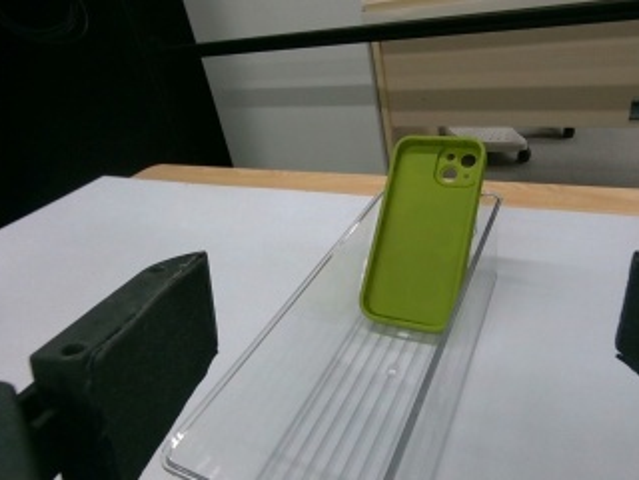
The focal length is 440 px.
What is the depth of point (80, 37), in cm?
133.5
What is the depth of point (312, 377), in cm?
28.9
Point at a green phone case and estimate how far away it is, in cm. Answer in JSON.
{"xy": [420, 233], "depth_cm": 33.7}
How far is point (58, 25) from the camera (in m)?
1.302
